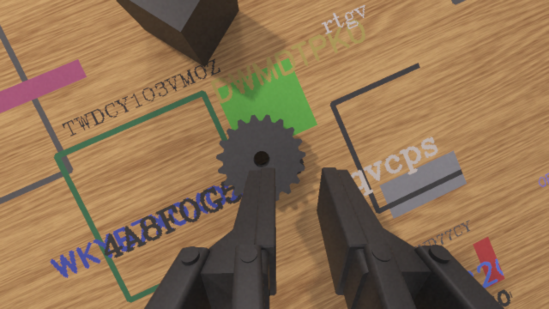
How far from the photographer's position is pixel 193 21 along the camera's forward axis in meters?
0.098

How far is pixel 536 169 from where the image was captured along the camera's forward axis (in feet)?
0.495

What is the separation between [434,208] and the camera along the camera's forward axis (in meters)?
0.147

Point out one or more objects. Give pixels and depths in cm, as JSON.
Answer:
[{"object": "gear", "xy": [256, 142], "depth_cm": 12.0}]

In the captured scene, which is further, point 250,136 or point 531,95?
point 531,95

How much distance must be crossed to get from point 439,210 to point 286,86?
5.20 inches

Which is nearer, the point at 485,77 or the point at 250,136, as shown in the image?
the point at 250,136

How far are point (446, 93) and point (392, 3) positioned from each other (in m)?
0.069

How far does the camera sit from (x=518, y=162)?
5.90 inches

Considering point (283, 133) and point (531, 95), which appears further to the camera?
point (531, 95)

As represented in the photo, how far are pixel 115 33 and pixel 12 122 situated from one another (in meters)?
0.080

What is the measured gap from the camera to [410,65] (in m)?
0.143

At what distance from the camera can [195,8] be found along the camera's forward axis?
0.308ft

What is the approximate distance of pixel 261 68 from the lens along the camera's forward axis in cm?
13.7

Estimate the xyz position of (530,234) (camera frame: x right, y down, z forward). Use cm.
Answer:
(17.9, 5.6, 15.2)

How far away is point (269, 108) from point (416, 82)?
9.8cm

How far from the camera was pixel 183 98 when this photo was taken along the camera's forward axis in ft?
0.441

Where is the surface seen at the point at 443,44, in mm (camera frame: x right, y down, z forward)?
(111, -73, 144)
